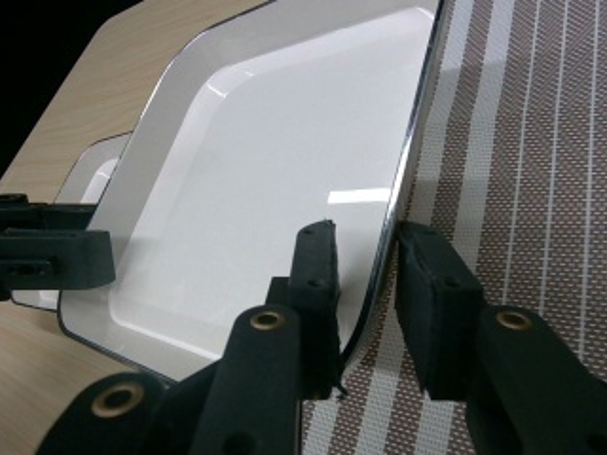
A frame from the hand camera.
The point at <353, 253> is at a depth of 11.6 cm.
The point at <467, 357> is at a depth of 7.2 cm.
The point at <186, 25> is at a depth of 46.6 cm.
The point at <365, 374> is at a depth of 16.7 cm.
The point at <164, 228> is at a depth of 18.6 cm.
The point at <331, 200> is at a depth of 13.5 cm.
